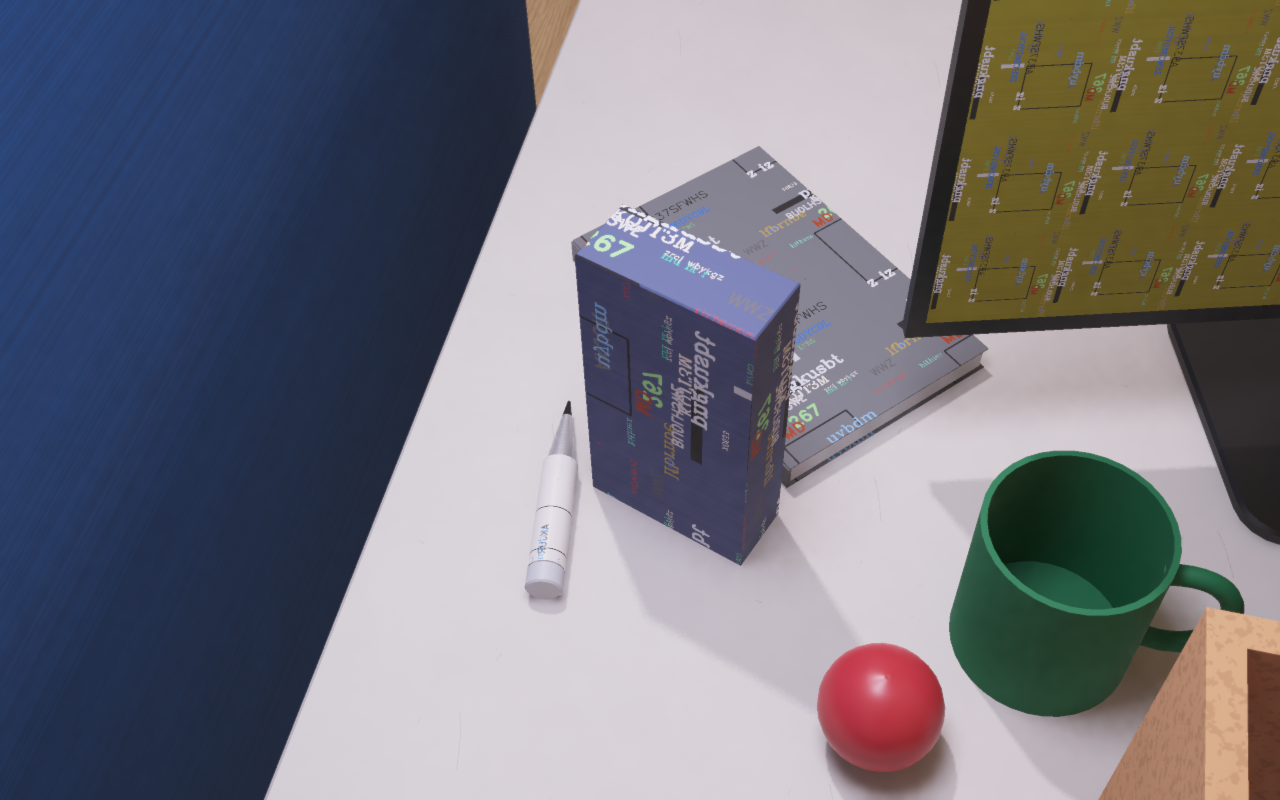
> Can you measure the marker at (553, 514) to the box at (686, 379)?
About 12.8 cm.
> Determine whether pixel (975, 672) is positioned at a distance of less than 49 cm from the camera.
Nope.
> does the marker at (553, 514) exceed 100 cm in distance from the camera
Nope.
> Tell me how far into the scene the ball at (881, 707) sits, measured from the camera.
About 62.1 cm.
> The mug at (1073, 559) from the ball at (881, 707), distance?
About 15.1 cm.
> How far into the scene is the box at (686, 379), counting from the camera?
About 64.0 cm.
